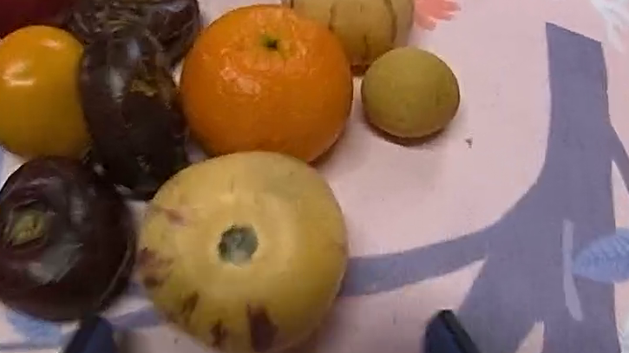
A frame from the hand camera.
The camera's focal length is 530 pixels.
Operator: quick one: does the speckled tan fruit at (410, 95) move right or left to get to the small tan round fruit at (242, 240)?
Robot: Left
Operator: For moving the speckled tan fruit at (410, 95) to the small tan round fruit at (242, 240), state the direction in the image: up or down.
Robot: Down
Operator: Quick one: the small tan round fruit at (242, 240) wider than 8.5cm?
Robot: Nope
